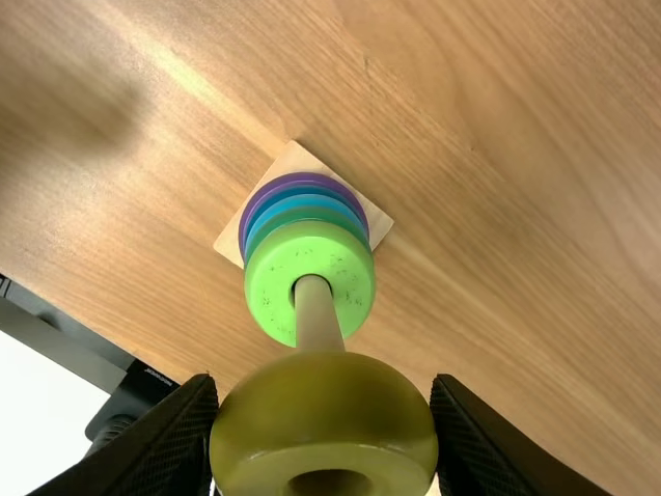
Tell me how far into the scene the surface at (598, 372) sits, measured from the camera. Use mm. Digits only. 331
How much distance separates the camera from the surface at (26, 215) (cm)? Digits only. 25.3
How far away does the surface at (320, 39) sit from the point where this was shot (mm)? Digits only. 242
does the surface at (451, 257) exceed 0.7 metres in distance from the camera no
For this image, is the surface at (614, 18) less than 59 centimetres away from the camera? yes
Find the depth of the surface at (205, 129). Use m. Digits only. 0.250
